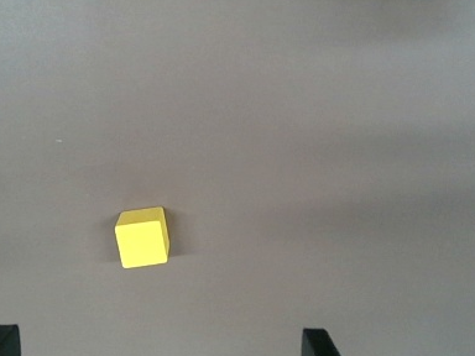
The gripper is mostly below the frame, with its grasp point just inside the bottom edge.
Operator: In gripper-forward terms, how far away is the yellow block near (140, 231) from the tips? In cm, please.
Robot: About 33 cm
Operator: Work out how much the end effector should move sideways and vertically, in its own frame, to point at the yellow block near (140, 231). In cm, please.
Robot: 4 cm to the left, 5 cm down
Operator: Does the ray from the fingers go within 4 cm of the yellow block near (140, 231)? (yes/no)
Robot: No
